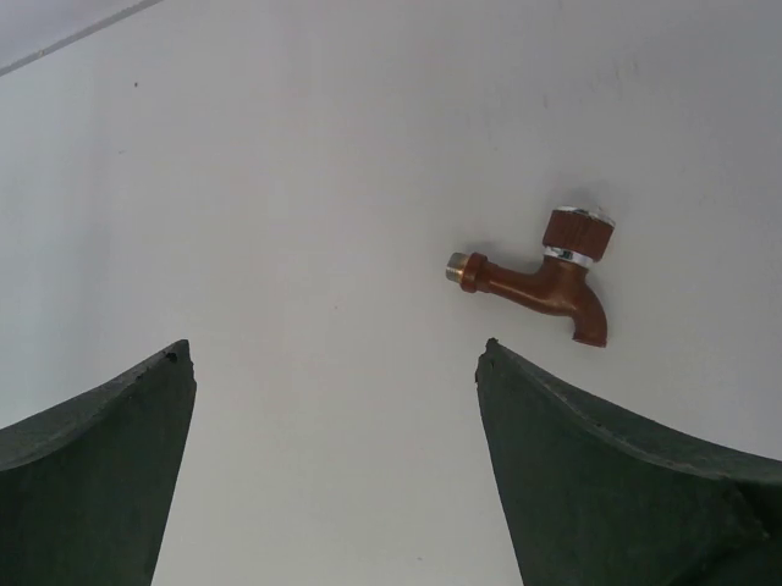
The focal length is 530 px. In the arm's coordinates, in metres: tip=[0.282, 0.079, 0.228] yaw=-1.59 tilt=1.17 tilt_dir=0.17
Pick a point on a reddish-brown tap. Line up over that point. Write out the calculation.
Reddish-brown tap: at (543, 275)
Spot straight below the gripper: (472, 392)
Offset right in the image ≈ 0.051 m
Offset up in the image ≈ 0.070 m
Image right, in the arm's axes = (cos(yaw), sin(yaw)) = (cos(-1.59), sin(-1.59)) = (-0.019, -1.000)
Image up, in the arm's axes = (-sin(yaw), cos(yaw)) = (1.000, -0.019)
Move = offset right * image right + offset up * image up = 0.051 * (-0.019, -1.000) + 0.070 * (1.000, -0.019) = (0.069, -0.052) m
Goal = tip + move = (0.282, 0.079) + (0.069, -0.052) = (0.351, 0.027) m
Length of the move = sqrt(0.069^2 + (-0.052)^2) = 0.086 m
Lined up already (within 0.02 m)? 0.086 >= 0.02, so no
